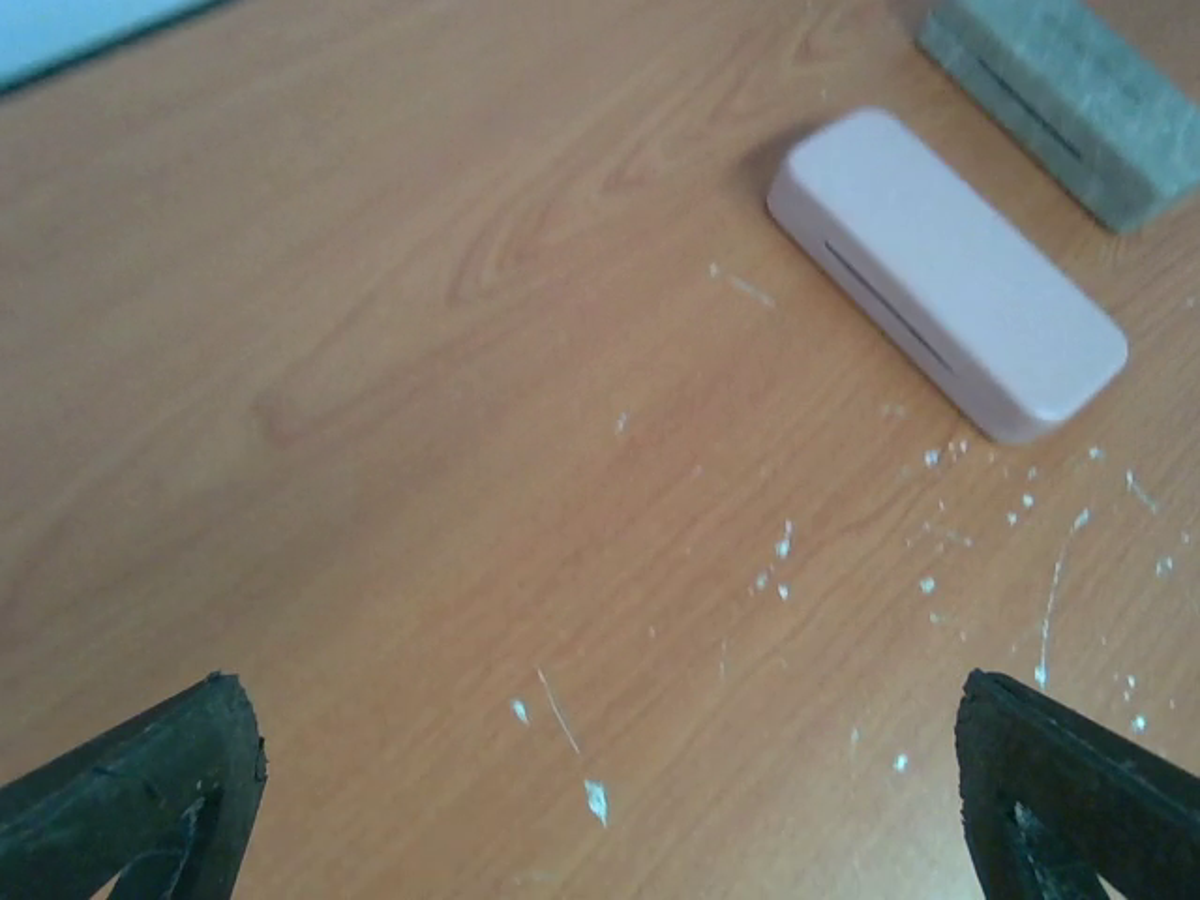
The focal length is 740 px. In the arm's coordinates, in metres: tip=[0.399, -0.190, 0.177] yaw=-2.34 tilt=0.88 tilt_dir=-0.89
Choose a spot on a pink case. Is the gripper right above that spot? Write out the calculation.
Pink case: pixel (994, 323)
Going straight down, the gripper lands at: (533, 764)
Gap right in the picture ≈ 0.182 m
Gap up in the picture ≈ 0.167 m
Picture right, in the arm's axes = (cos(yaw), sin(yaw)) = (cos(-2.34), sin(-2.34)) = (-0.696, -0.718)
Picture up, in the arm's axes = (-sin(yaw), cos(yaw)) = (0.718, -0.696)
Move = gap right × picture right + gap up × picture up = 0.182 × (-0.696, -0.718) + 0.167 × (0.718, -0.696) = (-0.007, -0.247) m
Target = tip + move = (0.399, -0.190) + (-0.007, -0.247) = (0.392, -0.437) m
Distance to move = √((-0.007)² + (-0.247)²) = 0.247 m
Lined up (within 0.02 m)? 0.247 ≥ 0.02, so no
